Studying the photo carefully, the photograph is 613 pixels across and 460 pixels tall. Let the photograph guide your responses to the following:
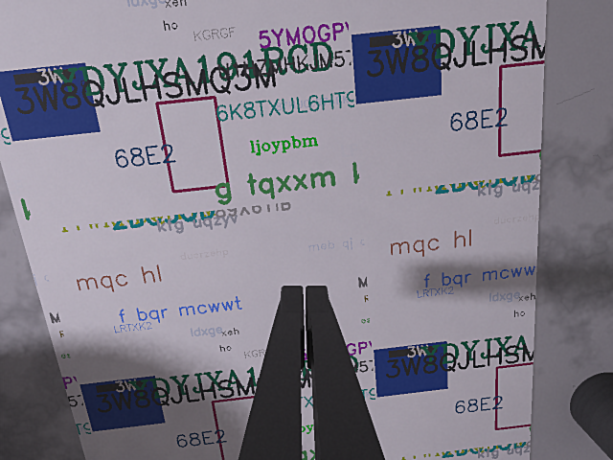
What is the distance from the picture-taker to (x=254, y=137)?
17.3 cm

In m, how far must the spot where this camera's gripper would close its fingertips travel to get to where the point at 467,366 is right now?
0.09

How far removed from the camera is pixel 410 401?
20.8 centimetres

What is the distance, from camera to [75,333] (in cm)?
19.1

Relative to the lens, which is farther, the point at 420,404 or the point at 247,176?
the point at 420,404

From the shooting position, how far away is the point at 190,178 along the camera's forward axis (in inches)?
6.93

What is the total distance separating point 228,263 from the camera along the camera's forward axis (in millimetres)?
186

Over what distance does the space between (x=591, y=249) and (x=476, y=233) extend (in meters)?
0.05

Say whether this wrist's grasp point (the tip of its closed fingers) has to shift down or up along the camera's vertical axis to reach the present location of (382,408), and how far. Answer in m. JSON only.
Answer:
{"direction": "down", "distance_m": 0.056}

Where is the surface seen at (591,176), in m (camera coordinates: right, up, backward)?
(0.117, 0.022, -0.184)

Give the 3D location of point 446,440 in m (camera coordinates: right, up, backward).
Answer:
(0.067, -0.101, -0.215)

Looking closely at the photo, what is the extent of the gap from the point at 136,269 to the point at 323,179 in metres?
0.09

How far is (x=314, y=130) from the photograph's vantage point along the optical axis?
0.17m

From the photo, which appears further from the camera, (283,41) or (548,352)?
(548,352)

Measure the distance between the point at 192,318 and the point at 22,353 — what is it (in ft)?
0.24

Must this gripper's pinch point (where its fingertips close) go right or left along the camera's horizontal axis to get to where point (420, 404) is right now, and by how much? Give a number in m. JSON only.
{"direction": "right", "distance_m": 0.054}

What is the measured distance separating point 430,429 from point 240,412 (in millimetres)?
90

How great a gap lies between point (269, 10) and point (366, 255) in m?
0.10

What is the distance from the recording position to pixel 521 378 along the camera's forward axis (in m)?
0.21

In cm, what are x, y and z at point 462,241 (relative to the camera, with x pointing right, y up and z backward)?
(6.5, -0.5, -18.9)

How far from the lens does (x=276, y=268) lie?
18.8cm

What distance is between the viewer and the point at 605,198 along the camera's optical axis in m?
0.19

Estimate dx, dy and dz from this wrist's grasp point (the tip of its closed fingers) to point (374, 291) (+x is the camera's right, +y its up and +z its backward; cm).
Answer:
(3.0, 0.1, -2.5)

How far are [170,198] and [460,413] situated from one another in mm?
164
